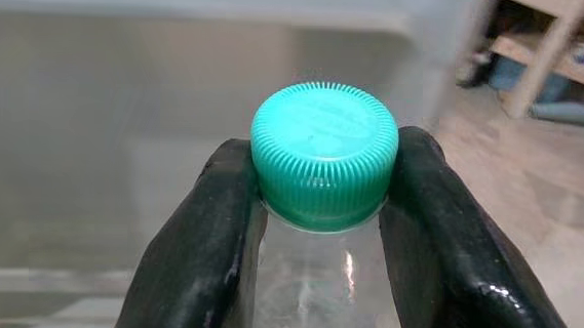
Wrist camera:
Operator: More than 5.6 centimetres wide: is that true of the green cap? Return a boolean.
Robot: false
